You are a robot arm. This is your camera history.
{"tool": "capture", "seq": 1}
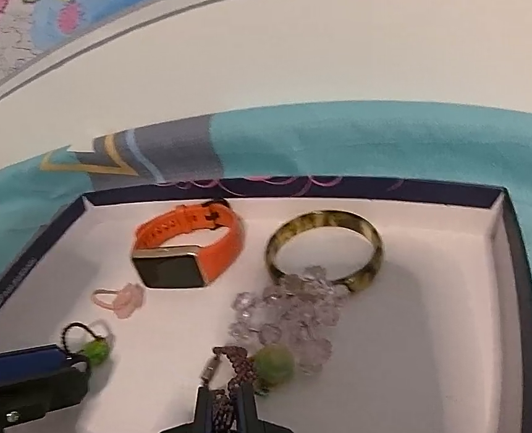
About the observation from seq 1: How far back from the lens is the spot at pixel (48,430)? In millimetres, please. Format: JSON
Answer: {"value_mm": 141}
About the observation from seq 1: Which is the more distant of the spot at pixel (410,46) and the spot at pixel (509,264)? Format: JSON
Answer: {"value": "spot at pixel (410,46)"}
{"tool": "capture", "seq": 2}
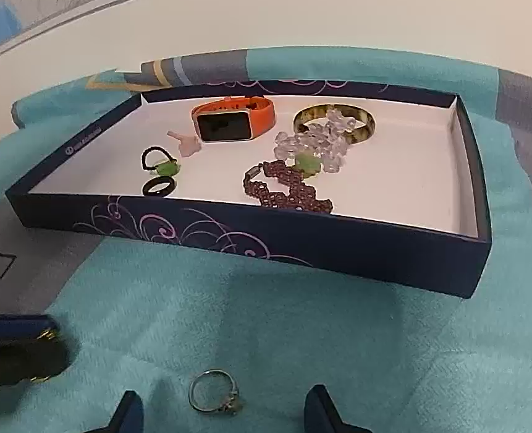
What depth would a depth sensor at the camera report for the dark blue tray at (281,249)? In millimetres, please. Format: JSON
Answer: {"value_mm": 170}
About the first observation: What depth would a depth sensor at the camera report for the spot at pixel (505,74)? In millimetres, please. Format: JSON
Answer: {"value_mm": 209}
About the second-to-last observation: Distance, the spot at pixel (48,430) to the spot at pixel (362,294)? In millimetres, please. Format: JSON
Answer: {"value_mm": 169}
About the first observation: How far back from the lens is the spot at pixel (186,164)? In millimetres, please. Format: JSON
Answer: {"value_mm": 329}
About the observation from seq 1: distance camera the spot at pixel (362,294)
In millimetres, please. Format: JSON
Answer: {"value_mm": 172}
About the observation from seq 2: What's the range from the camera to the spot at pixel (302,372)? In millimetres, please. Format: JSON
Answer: {"value_mm": 128}
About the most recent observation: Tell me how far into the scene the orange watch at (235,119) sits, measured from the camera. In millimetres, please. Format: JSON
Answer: {"value_mm": 278}
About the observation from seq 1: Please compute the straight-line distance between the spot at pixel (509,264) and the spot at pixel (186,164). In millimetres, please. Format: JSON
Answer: {"value_mm": 264}
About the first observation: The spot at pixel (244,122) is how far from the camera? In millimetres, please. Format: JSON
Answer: {"value_mm": 291}
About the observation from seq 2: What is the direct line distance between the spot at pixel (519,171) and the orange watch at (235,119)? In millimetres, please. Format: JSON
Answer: {"value_mm": 207}
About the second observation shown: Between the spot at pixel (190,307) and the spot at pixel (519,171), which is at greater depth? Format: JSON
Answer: {"value": "spot at pixel (519,171)"}
